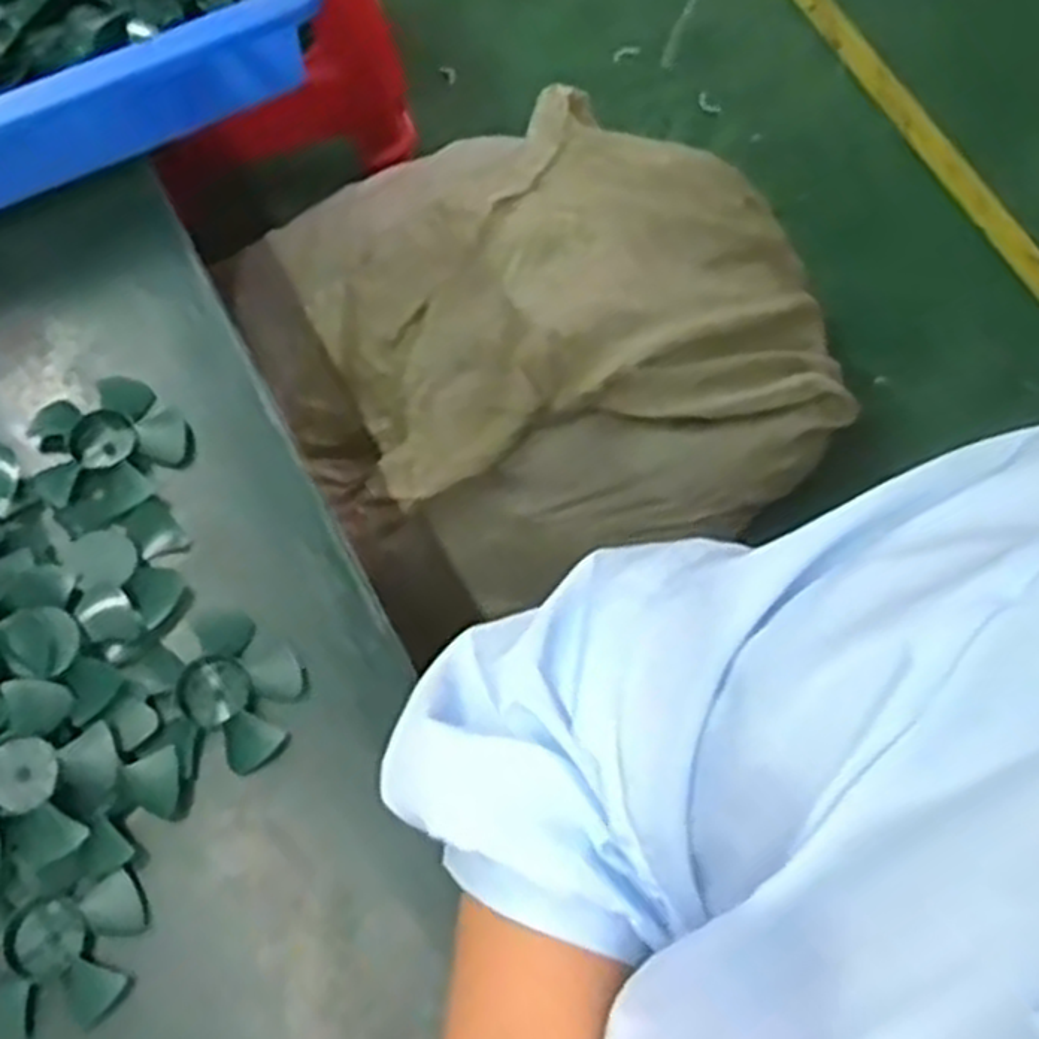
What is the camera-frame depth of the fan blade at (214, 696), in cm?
47.5
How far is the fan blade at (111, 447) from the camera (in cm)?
52.0
